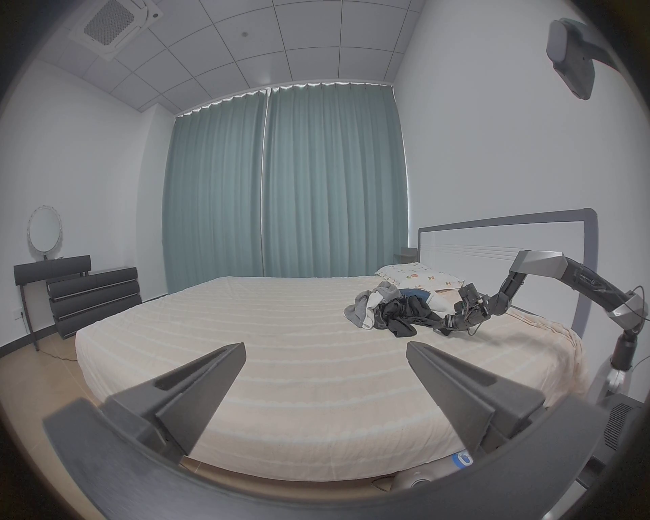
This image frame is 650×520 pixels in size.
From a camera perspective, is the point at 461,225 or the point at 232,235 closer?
the point at 461,225

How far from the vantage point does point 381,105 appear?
5.732 feet

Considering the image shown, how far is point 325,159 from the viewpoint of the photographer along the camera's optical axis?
186.0 cm

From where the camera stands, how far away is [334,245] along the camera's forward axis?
1.969 meters

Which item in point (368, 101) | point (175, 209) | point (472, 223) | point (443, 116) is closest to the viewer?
point (472, 223)

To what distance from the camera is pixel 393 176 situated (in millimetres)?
1870

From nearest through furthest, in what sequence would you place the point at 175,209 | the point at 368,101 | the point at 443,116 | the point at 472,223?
1. the point at 472,223
2. the point at 443,116
3. the point at 368,101
4. the point at 175,209

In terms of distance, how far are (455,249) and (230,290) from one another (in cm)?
162.9

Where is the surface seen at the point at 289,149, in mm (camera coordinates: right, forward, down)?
(-409, 1853, -1315)

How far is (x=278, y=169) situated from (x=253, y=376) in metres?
2.061

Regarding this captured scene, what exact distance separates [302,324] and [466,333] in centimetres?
63.1

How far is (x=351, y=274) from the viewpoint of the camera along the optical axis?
200.0 centimetres

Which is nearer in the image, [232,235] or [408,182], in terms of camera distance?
[408,182]

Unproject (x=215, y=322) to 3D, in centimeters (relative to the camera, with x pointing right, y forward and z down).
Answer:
(-47.4, 66.2, 26.9)

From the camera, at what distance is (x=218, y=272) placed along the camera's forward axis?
2.058m

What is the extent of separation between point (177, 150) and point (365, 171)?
274.3cm

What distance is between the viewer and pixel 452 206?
107.7 centimetres

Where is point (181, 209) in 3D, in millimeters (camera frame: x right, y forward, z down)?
(-1972, 1968, -696)

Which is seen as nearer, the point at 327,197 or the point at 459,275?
the point at 459,275

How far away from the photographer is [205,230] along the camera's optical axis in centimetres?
199.8

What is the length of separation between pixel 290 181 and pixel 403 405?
6.863 feet

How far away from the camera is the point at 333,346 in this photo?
0.527 meters

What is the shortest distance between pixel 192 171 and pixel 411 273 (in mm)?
2858
